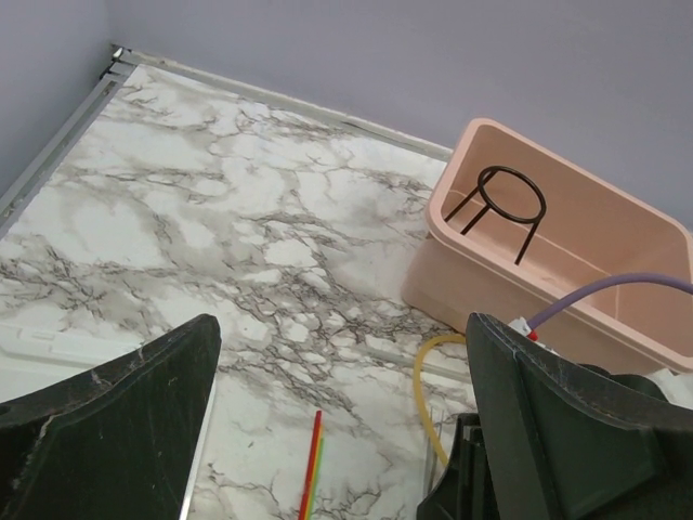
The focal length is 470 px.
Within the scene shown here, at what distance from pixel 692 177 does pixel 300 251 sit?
2.119ft

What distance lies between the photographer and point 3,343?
1.265 ft

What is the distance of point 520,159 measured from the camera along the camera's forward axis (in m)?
0.544

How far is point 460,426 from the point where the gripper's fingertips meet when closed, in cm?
22.4

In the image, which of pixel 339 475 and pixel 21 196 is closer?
pixel 339 475

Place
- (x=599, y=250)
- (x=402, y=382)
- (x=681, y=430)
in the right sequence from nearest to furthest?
(x=681, y=430) → (x=402, y=382) → (x=599, y=250)

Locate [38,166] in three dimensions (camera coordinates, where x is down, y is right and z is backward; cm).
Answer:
(-10.3, -33.9, -52.9)

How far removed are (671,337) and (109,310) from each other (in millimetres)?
543

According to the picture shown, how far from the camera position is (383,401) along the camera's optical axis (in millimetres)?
457

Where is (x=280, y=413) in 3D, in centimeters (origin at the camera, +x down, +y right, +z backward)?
(13.8, -5.9, -42.4)

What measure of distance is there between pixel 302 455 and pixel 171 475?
12.61 inches

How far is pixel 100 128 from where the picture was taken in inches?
22.26

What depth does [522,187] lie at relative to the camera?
56.0cm

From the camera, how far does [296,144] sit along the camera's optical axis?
64.2cm

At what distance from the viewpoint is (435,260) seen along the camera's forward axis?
44.8 cm

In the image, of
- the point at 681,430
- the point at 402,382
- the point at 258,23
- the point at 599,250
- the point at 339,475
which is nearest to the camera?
the point at 681,430

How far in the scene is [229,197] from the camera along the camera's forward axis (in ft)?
1.823

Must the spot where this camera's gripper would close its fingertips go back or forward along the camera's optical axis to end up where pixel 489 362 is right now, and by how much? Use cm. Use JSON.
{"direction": "back", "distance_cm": 2.6}

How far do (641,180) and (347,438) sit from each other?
0.643m

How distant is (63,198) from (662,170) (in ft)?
2.723

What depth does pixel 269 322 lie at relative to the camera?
0.475m

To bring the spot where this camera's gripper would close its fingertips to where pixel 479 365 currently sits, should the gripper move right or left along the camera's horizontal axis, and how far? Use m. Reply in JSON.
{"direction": "right", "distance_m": 0.038}

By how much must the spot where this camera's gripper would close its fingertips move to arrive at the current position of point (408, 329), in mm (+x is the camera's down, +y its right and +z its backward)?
(56, 69, -365)

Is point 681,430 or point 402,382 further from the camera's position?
point 402,382

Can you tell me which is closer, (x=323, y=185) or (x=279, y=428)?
(x=279, y=428)

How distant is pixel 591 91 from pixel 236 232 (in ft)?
1.714

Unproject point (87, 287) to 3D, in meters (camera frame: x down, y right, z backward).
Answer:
(0.026, -0.242, -0.446)
